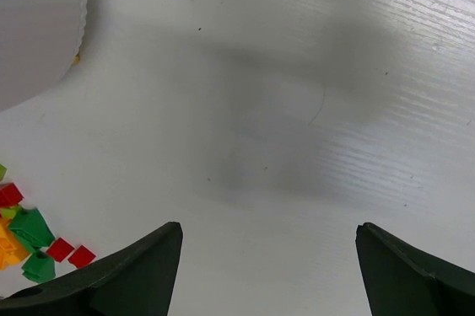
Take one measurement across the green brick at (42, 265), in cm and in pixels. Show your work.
Actual span ≈ 2.4 cm
Edges: (32, 280), (49, 257)
Span in pixels = sqrt((49 - 32)^2 + (280 - 257)^2) = 29 px
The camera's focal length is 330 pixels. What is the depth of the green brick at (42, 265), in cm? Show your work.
Distance = focal length * actual span / span in pixels = 330 * 2.4 / 29 = 27.3 cm
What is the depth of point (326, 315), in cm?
27.4
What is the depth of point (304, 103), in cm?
18.6
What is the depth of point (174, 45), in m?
0.183
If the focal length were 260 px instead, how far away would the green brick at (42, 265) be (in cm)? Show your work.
Distance = focal length * actual span / span in pixels = 260 * 2.4 / 29 = 21.5 cm
